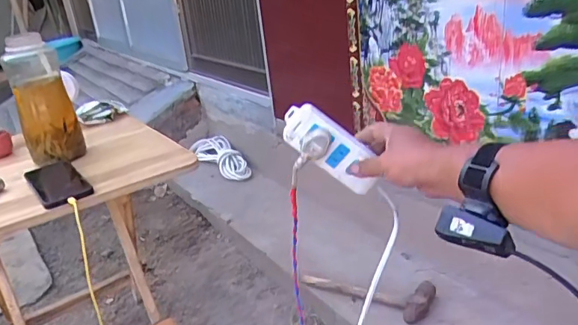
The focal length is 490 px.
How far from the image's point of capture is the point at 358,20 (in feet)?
3.760

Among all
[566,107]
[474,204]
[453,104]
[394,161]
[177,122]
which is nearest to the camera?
[474,204]

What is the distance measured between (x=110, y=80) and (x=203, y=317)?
175.5cm

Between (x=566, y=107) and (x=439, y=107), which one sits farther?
(x=439, y=107)

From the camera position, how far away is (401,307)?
3.383 feet

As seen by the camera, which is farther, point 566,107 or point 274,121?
point 274,121

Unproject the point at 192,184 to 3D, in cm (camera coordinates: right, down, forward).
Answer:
(-34.3, 8.0, 172.6)

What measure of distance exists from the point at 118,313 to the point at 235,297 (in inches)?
12.16

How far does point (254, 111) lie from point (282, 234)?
1.573 feet

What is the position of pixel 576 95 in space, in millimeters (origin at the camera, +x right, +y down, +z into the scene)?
(453, -106, 792)

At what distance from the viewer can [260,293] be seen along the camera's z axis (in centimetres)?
127.2

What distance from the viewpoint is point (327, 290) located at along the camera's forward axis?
3.696 ft

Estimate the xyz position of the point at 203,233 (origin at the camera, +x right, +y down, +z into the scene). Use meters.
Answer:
(-0.276, 0.230, 1.568)

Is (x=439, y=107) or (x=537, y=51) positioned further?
(x=439, y=107)

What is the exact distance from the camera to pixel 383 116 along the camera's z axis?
1.133m

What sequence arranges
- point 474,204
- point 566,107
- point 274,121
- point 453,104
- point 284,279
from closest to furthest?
1. point 474,204
2. point 566,107
3. point 453,104
4. point 284,279
5. point 274,121

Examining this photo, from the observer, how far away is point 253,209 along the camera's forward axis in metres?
1.533

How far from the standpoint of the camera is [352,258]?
4.012ft

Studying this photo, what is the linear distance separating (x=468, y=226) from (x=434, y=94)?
59.9cm

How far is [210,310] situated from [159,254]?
1.100 ft

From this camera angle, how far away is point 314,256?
4.014ft

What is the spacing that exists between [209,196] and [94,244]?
0.448m

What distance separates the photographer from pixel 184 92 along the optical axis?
195.7cm
